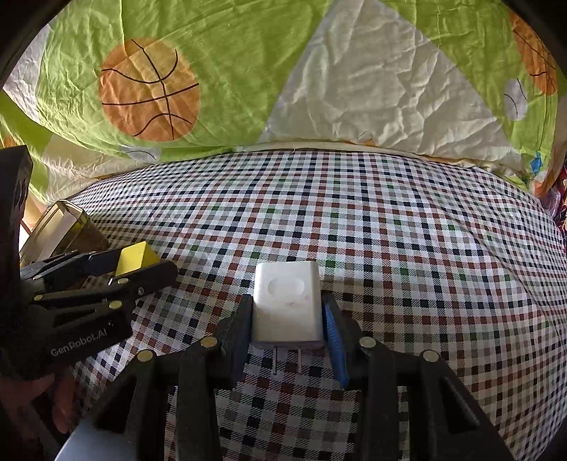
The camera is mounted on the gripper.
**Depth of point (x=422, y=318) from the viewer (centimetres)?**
11.4

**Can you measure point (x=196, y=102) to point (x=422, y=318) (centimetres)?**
28.8

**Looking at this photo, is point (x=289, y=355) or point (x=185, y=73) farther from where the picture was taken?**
point (x=185, y=73)

